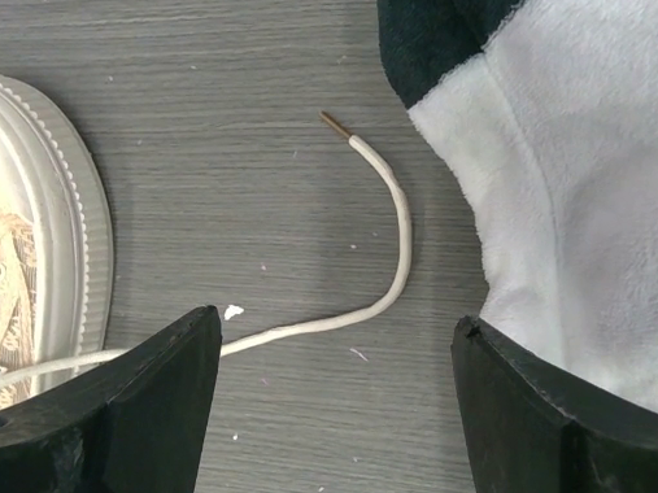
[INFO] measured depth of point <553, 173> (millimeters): 150
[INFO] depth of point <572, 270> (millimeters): 152
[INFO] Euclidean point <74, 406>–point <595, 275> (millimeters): 123
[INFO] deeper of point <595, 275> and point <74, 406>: point <595, 275>
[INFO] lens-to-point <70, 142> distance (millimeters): 267
